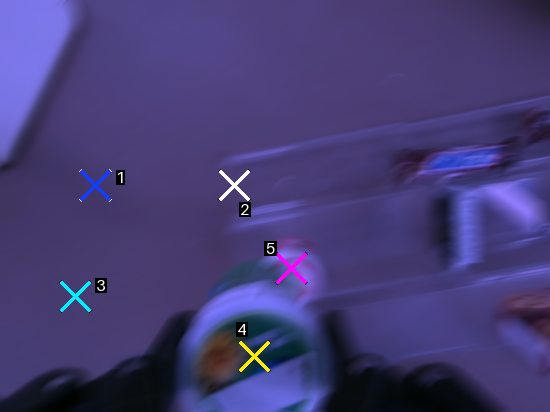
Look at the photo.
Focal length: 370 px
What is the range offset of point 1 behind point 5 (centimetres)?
18
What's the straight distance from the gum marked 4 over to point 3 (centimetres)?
51
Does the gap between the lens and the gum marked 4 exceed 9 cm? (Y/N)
Y
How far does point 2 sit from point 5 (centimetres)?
20
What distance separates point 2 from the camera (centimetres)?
52
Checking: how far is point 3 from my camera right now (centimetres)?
55
